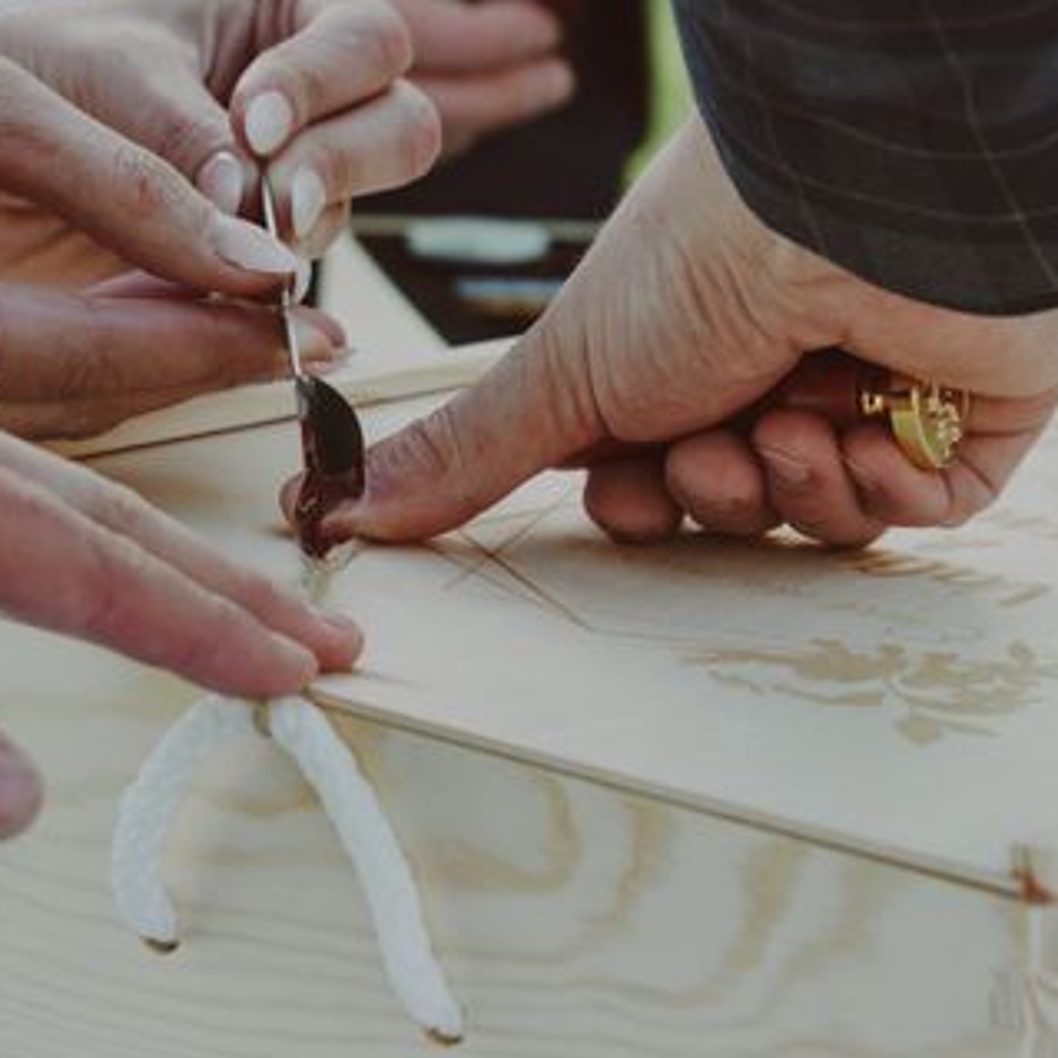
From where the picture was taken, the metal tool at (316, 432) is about 29.2 inches away.
